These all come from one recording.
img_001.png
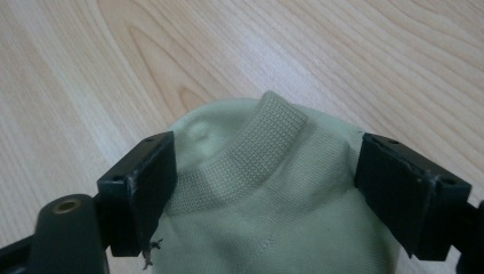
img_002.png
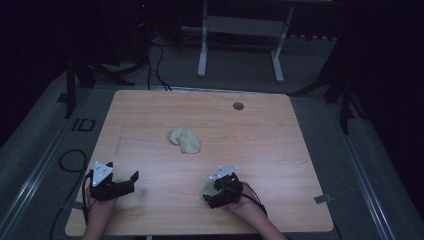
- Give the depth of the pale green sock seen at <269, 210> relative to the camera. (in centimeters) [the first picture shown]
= 8.8
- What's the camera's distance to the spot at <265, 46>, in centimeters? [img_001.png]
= 12.7
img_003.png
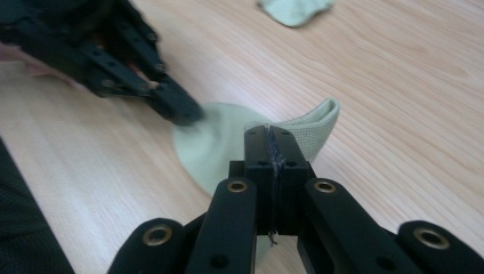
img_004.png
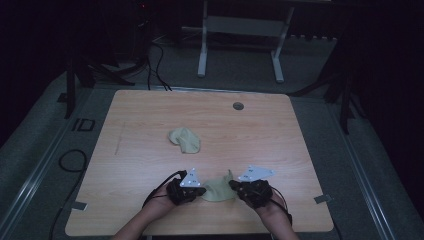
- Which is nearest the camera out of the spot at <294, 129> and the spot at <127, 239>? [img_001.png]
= spot at <127, 239>
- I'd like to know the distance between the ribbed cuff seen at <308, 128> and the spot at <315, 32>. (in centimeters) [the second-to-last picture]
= 15.7
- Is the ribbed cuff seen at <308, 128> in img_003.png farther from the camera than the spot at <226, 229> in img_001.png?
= Yes.
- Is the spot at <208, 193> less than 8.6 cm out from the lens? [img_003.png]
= No.
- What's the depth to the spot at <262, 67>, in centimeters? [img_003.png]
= 23.9
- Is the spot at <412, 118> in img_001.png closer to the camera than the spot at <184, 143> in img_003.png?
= Yes.
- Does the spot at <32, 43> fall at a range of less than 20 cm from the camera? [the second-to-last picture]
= Yes.
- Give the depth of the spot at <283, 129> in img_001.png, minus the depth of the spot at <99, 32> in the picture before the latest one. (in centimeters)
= -8.6
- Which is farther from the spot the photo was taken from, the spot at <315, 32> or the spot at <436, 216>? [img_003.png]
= spot at <315, 32>
